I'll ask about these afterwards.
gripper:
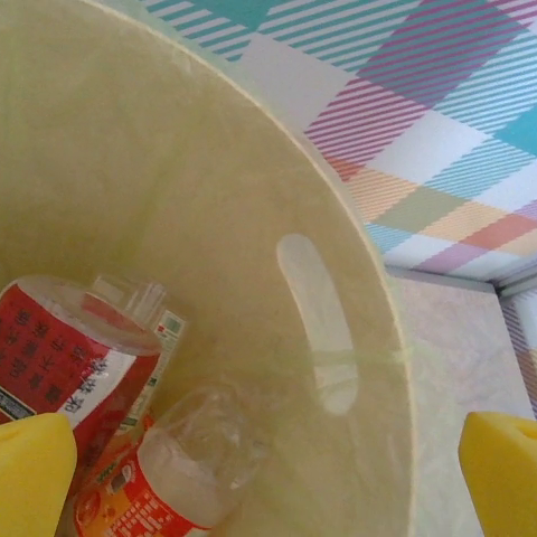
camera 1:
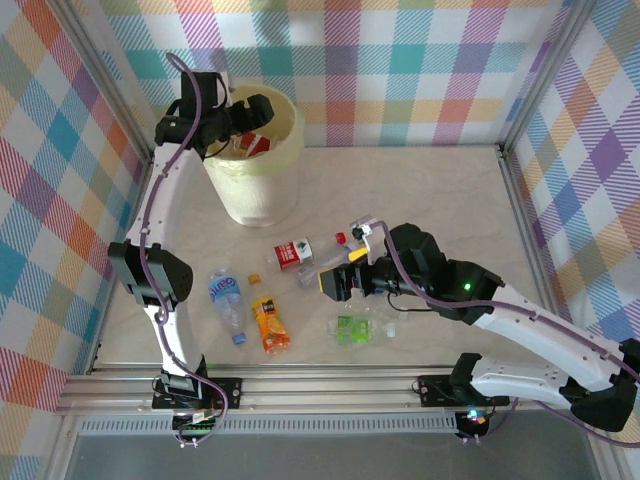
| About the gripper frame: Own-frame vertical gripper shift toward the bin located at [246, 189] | Up |
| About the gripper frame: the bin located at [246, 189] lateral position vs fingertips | Left by 0.009 m |
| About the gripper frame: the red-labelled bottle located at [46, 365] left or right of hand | Left |
